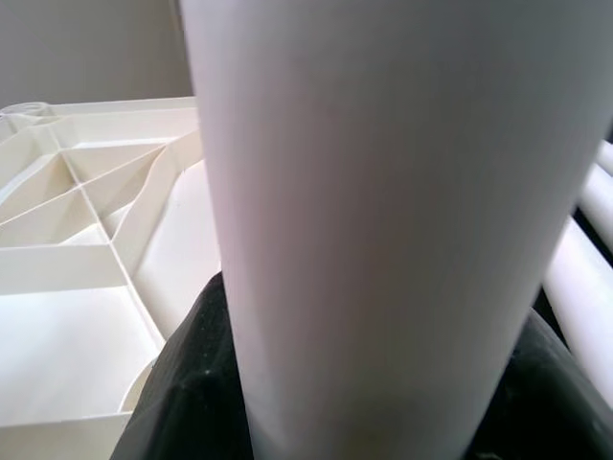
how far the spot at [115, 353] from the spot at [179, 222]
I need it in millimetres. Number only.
99

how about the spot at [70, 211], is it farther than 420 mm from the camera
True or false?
false

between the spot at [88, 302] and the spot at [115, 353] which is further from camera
spot at [88, 302]

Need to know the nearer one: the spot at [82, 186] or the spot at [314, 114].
spot at [314, 114]

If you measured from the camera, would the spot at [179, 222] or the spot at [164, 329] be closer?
spot at [164, 329]

